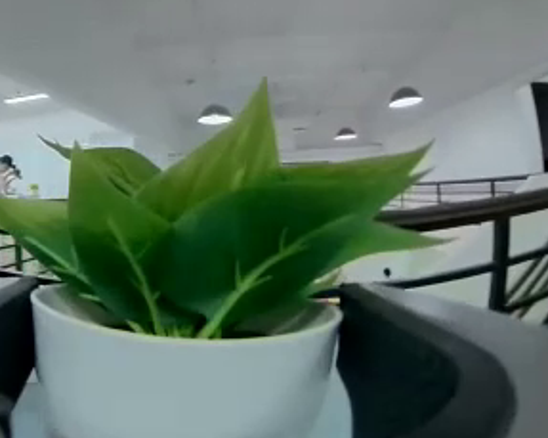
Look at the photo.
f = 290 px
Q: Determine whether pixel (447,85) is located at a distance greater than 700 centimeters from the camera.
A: No.
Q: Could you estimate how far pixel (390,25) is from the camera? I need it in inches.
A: Looks like 155.7 inches.
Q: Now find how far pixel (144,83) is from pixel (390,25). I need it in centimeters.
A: Looks like 437.3 centimeters.
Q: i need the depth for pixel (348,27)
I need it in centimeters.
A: That's 395.9 centimeters.
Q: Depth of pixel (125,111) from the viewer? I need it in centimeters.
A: Pixel (125,111) sits about 398.8 centimeters away.
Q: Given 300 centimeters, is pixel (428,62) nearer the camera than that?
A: No.
